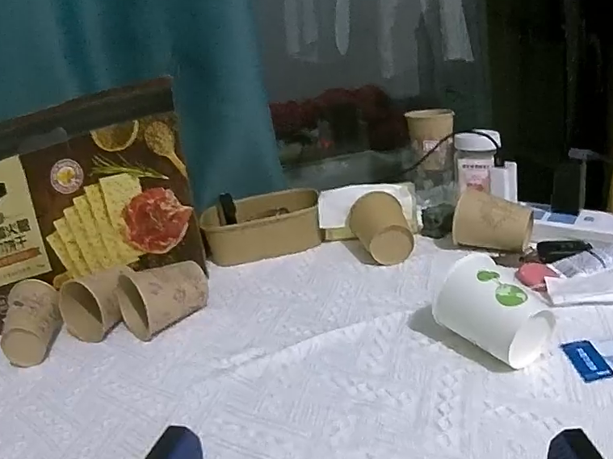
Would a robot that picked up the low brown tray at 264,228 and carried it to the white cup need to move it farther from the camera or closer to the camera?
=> closer
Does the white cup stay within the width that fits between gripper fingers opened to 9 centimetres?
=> yes
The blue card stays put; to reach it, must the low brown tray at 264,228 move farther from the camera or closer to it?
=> closer
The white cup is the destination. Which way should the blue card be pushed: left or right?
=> left
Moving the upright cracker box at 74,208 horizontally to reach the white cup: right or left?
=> right
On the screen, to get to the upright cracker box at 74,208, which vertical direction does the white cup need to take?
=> up
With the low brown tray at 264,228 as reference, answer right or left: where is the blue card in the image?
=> right
